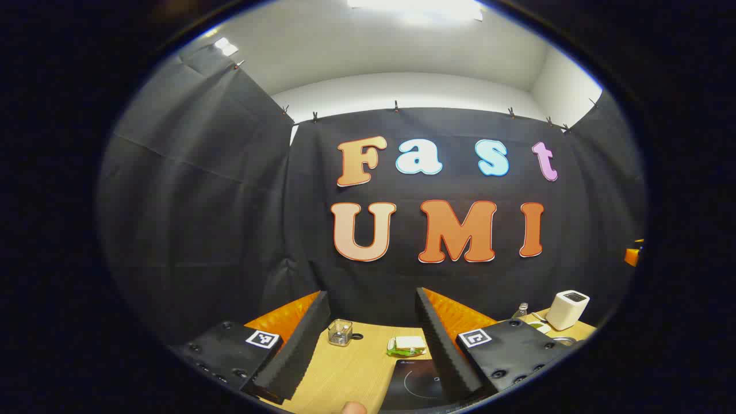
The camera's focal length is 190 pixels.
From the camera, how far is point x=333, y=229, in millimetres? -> 913
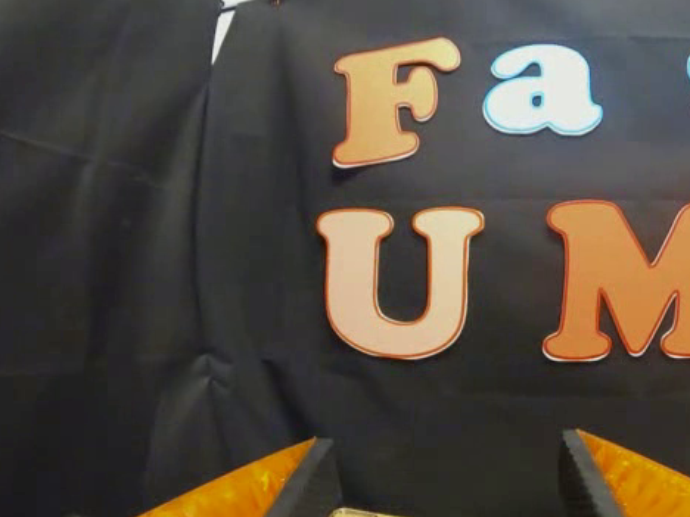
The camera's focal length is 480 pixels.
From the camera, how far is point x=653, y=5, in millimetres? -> 711
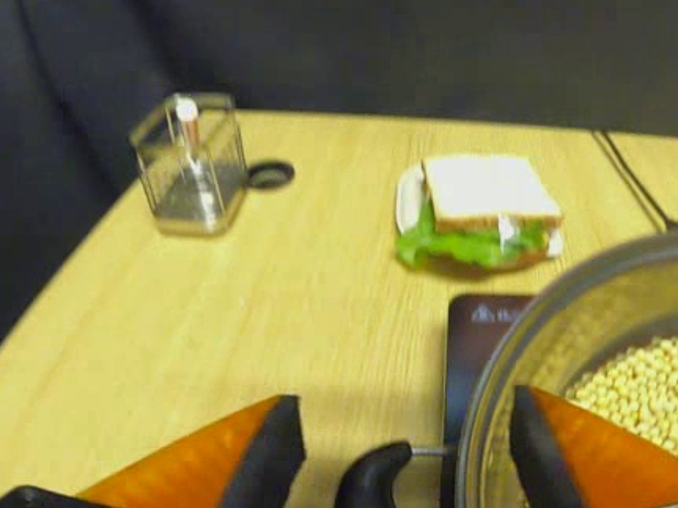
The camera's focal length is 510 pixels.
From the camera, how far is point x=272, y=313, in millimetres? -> 347
